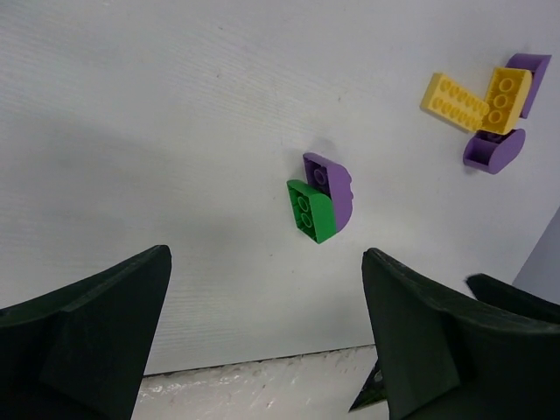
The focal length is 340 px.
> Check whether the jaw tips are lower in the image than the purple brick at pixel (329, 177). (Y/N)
Y
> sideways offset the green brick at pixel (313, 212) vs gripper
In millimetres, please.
Right 33 mm
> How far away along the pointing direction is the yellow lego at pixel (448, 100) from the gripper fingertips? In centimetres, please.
20.4 cm
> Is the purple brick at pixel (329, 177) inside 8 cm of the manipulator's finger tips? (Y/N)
N
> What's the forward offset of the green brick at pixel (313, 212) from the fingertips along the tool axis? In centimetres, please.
8.3 cm
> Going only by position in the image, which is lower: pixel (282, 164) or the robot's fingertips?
The robot's fingertips
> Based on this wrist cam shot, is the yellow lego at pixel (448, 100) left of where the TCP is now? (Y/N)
N
